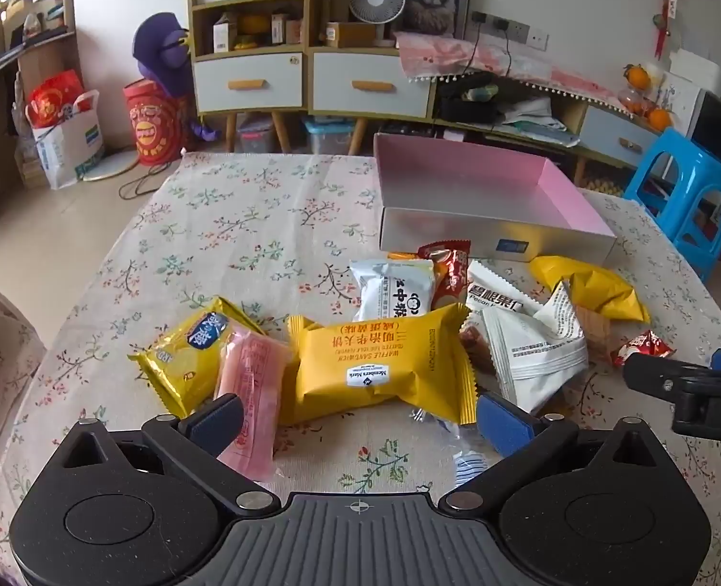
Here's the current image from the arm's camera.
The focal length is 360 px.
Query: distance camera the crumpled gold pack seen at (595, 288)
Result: 10.2 inches, roughly.
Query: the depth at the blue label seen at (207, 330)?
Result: Estimated at 9.0 inches.
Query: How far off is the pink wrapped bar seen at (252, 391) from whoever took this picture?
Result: Looks like 7.4 inches.
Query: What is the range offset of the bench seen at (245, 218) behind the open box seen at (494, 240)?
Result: By about 2.1 inches.
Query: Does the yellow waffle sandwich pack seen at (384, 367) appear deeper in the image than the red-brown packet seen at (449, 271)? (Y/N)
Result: N
